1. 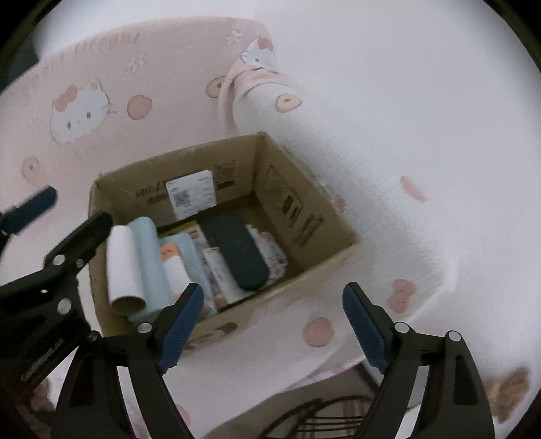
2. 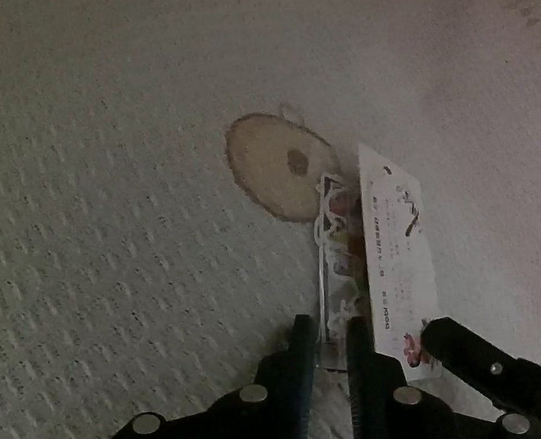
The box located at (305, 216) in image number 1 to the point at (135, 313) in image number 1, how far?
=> Estimated: 11 inches.
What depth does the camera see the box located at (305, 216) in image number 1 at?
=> Somewhere near 13 inches.
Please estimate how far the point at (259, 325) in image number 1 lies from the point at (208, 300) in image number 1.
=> About 5 inches apart.
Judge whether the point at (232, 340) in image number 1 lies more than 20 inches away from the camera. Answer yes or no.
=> no
